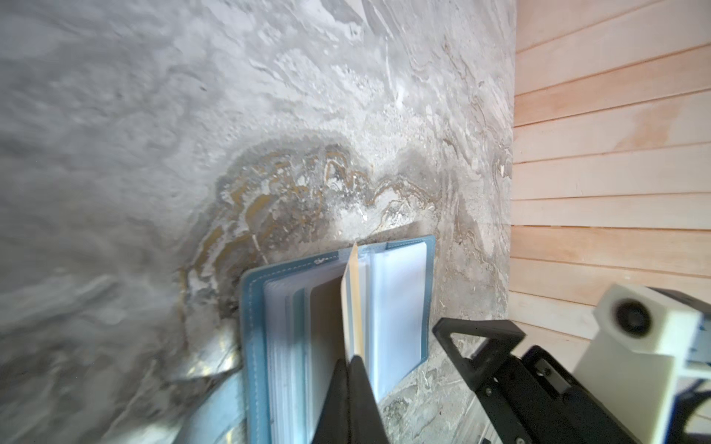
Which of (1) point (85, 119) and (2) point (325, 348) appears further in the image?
(2) point (325, 348)

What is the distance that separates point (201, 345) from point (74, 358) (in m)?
0.034

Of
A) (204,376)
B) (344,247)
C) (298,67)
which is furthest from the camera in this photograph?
(344,247)

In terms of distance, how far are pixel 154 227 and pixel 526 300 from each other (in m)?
0.650

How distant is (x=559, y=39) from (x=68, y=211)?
656mm

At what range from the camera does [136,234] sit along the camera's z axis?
0.269 ft

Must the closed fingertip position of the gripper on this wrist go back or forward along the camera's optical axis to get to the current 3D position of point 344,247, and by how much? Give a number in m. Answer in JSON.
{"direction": "forward", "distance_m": 0.058}

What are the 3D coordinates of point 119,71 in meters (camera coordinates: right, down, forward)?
(-0.071, -0.046, 0.077)

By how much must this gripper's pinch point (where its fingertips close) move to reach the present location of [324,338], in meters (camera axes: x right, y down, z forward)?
(-0.011, -0.003, 0.023)

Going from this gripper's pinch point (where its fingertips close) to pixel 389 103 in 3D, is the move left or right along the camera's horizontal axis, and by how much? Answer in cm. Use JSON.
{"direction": "right", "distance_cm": 2.9}

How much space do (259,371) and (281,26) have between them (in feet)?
0.475

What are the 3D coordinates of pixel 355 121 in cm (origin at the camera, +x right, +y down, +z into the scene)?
(0.4, -6.2, 15.2)

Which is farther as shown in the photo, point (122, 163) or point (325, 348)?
point (325, 348)

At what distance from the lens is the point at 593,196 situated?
440 mm

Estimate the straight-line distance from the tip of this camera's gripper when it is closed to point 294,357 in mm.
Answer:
27

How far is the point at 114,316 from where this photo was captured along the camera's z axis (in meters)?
0.079

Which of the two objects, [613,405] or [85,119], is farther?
[613,405]

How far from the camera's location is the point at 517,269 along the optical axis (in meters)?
0.535

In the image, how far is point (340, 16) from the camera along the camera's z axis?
13.9cm

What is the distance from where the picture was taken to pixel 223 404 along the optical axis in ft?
0.338

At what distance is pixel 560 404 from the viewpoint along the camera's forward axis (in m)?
0.170

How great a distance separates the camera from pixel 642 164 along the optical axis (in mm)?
397

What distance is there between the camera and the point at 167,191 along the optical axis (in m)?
0.087

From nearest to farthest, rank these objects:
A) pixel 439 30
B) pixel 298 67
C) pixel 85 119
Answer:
pixel 85 119, pixel 298 67, pixel 439 30

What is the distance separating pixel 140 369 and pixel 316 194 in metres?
0.095

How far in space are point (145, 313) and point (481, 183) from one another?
0.358m

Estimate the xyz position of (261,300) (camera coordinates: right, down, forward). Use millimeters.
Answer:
(-37, 28, 106)
